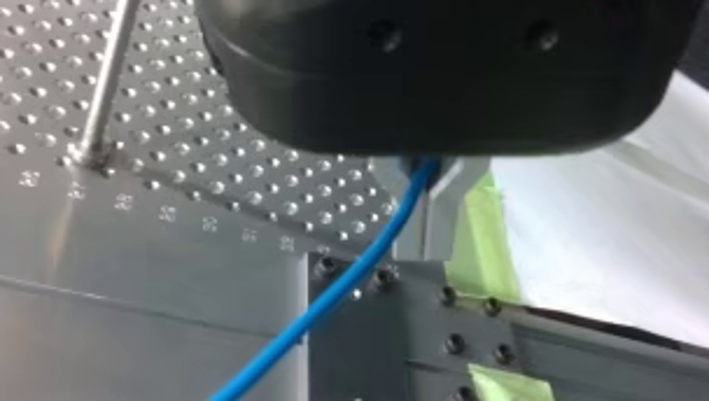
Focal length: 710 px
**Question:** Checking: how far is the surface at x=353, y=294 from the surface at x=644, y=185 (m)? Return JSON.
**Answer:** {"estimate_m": 0.337}

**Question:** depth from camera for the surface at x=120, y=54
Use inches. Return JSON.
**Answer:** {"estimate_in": 11.6}

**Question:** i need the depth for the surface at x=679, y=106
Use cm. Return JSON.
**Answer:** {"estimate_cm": 73.8}

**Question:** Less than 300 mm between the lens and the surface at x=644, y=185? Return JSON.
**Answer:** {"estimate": false}

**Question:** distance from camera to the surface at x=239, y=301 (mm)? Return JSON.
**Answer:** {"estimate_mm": 321}

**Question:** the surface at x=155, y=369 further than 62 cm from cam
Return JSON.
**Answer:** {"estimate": false}

